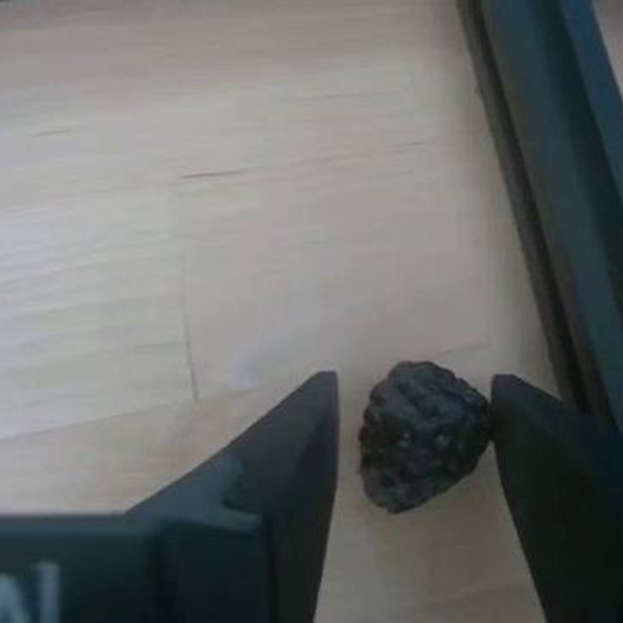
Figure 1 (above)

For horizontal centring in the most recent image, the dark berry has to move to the left.
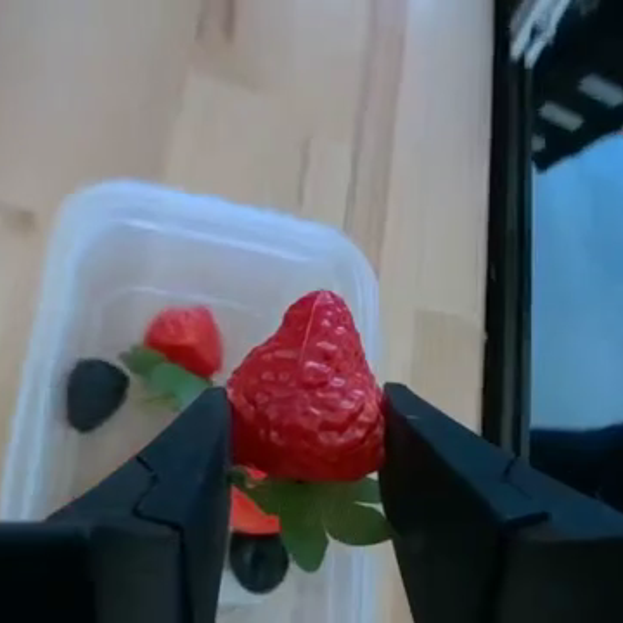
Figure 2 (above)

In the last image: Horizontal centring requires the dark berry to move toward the right.
